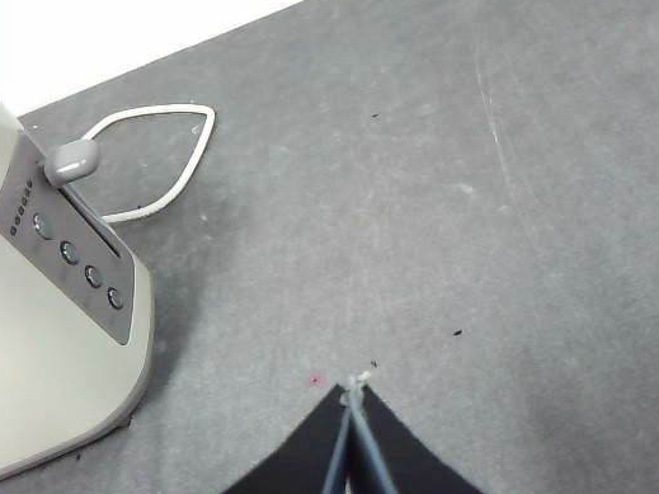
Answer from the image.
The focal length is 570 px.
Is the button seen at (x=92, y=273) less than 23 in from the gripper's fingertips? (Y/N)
Y

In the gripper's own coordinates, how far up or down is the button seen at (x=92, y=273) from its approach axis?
1.5 in down

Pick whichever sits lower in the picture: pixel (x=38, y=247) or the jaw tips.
the jaw tips

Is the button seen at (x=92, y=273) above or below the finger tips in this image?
above

